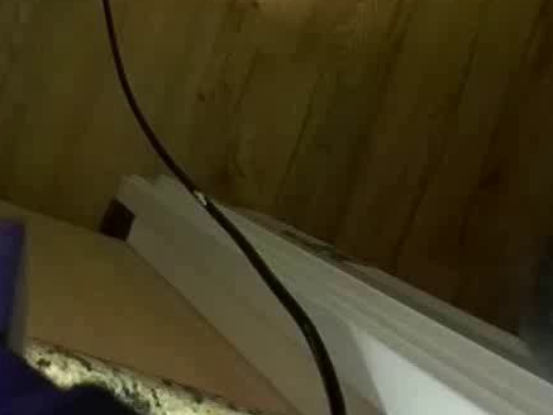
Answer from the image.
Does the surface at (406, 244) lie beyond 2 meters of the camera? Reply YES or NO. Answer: NO
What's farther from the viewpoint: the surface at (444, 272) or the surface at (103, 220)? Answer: the surface at (444, 272)
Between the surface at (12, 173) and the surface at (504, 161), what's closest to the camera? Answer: the surface at (12, 173)
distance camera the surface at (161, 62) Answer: 1.39 meters
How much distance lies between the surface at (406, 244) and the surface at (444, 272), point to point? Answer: 0.09 meters
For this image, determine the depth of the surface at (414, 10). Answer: 1.53 meters
